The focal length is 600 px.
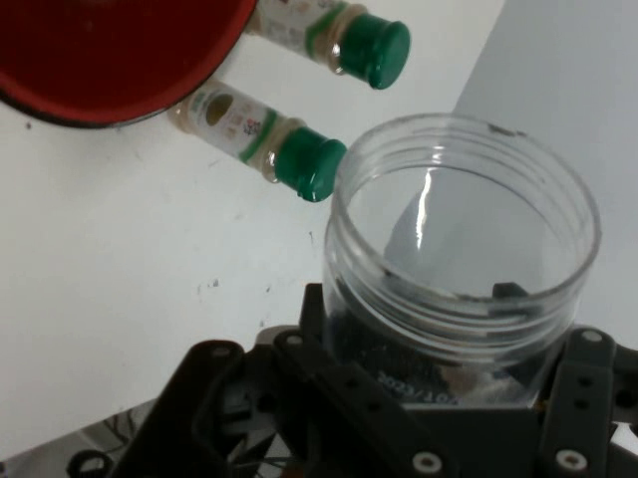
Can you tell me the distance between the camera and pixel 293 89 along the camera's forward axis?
1.477 ft

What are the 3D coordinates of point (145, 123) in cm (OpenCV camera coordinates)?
(-9.8, -6.4, 33.9)

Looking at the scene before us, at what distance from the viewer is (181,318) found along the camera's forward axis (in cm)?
47.2

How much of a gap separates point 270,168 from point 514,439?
0.234 m

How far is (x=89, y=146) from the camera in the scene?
12.36 inches

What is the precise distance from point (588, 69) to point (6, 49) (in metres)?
0.839

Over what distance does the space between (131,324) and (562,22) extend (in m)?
0.747

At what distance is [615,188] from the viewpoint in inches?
35.01

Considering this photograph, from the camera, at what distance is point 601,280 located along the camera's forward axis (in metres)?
0.937

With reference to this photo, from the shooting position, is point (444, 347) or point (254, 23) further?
point (254, 23)

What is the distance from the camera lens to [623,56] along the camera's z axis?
2.733 ft

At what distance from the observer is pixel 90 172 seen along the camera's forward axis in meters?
0.323

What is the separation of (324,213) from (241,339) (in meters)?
0.148

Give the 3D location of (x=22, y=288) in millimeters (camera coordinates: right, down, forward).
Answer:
(-158, 27, 323)

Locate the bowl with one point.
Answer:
(110, 60)

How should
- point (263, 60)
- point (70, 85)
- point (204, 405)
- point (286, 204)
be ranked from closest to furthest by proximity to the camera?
point (204, 405) < point (70, 85) < point (263, 60) < point (286, 204)

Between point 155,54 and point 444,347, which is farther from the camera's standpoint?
point 155,54

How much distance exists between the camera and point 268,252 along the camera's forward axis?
1.781ft
